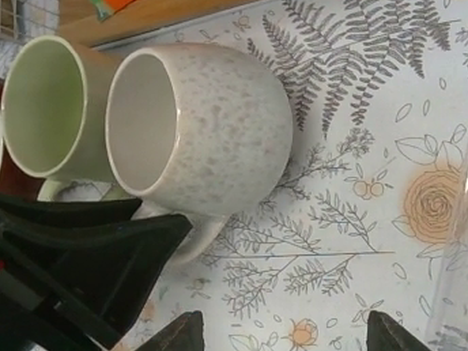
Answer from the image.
how far left-right is the white speckled mug at pixel column 199, row 113 relative to the hand
Reply in plain English.
It comes to 4.2 cm left.
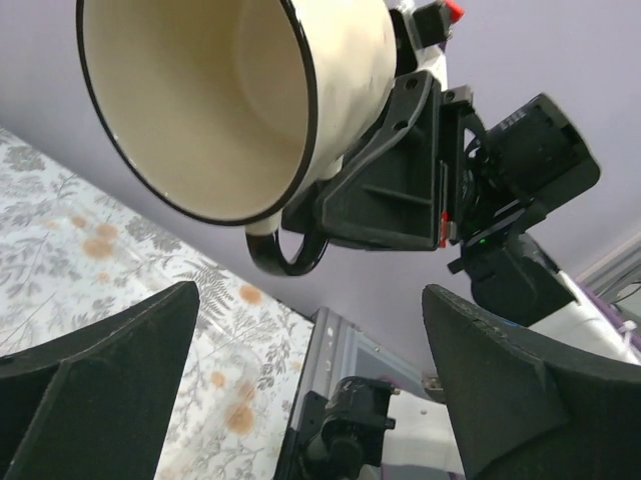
how far left-right is the mug relative to the hand
Reply in plain English.
It comes to 3.1 cm left.
